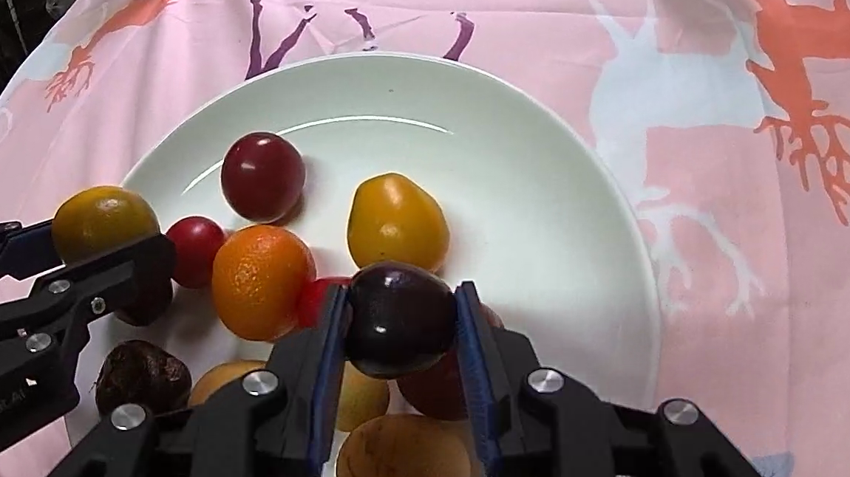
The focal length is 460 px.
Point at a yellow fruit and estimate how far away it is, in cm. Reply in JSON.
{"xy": [395, 221], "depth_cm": 16.1}
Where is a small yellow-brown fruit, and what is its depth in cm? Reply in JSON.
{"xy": [403, 470], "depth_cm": 11.2}
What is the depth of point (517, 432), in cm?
6.8
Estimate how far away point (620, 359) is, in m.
0.132
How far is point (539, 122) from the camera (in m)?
0.181
